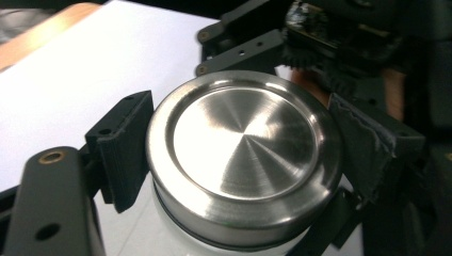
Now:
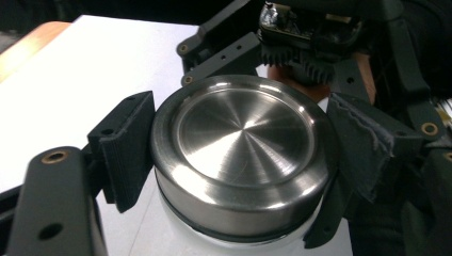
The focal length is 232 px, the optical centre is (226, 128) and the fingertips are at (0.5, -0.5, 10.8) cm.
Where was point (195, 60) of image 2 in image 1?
[214, 50]
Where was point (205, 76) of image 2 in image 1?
[219, 69]
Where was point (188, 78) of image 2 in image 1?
[202, 68]
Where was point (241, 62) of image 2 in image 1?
[259, 60]
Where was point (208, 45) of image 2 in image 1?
[230, 36]
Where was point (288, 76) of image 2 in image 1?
[313, 81]
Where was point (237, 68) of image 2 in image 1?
[254, 67]
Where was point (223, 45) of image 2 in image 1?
[245, 38]
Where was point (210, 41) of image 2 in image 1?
[232, 32]
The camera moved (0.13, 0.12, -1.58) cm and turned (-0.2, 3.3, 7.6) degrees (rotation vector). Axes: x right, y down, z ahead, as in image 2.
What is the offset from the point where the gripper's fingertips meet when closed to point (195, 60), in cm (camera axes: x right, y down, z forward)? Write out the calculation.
Match in image 1: (214, 50)
Lens distortion: small
Without the rotation = (214, 50) rotated by (0.2, -3.3, -7.6) degrees = (190, 52)
Shift in y = 52 - 60 = -8 px, too small to triangulate
Depth ~ 14.4 cm
Right of the camera = (x - centre x) * depth / focal length = (195 - 226) * 14.4 / 232 = -1.9 cm
Down from the camera = (y - centre y) * depth / focal length = (60 - 128) * 14.4 / 232 = -4.2 cm
From the fingertips = (right, down, depth) - fingertips = (-1.9, -4.2, 14.4) - (0.5, -0.5, 10.8) = (-2.4, -3.7, 3.6) cm
If I closed now, would that point be between the fingertips? no
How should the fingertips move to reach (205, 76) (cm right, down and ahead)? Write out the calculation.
Match in image 1: (219, 69)
Lens distortion: small
Without the rotation = (219, 69) rotated by (0.2, -3.3, -7.6) degrees = (198, 70)
Shift in x = 198 - 205 = -7 px, too small to triangulate
Depth ~ 12.9 cm
Right of the camera = (x - centre x) * depth / focal length = (205 - 226) * 12.9 / 232 = -1.2 cm
Down from the camera = (y - centre y) * depth / focal length = (76 - 128) * 12.9 / 232 = -2.9 cm
From the fingertips = (right, down, depth) - fingertips = (-1.2, -2.9, 12.9) - (0.5, -0.5, 10.8) = (-1.7, -2.4, 2.1) cm
If I closed now, would that point be between the fingertips? no
